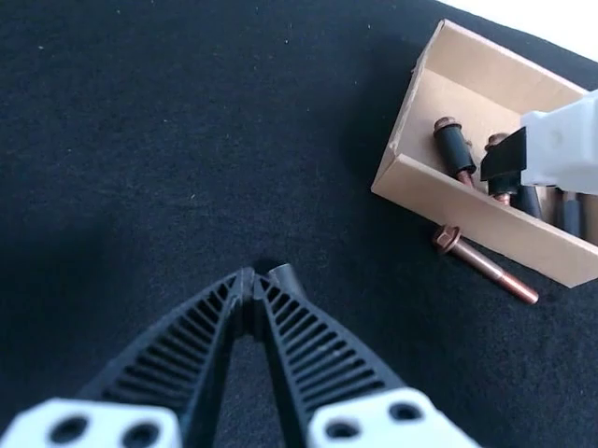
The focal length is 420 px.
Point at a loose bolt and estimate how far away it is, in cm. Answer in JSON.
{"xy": [485, 271], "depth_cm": 26.1}
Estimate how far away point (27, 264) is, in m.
0.212
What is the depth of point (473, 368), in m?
0.233
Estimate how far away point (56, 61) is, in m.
0.262
